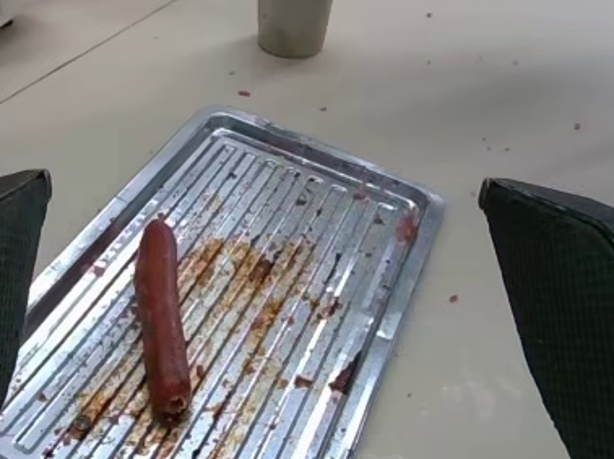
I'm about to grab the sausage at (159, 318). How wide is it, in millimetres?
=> approximately 16 millimetres
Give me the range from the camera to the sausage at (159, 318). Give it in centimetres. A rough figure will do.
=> approximately 26 centimetres
